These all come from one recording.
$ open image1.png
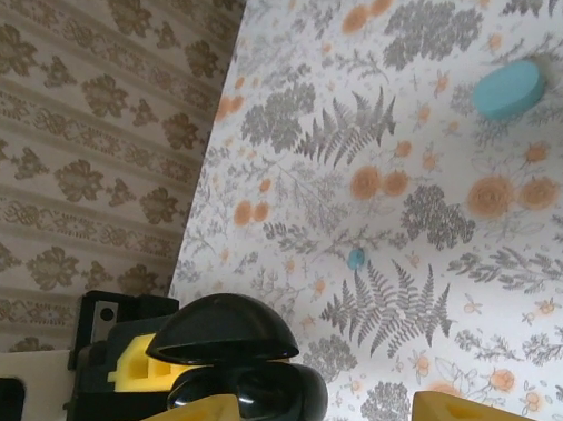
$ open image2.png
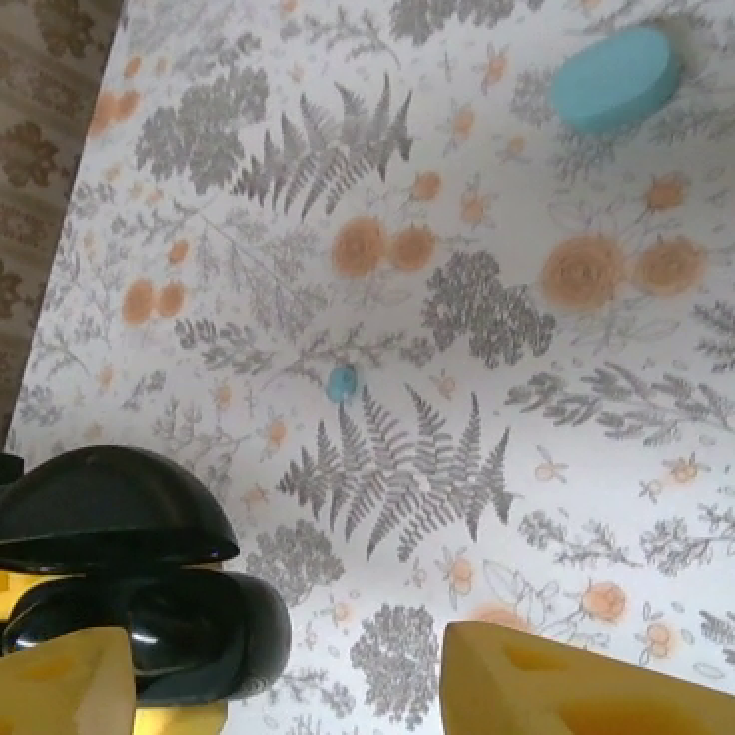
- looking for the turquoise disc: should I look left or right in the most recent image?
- right
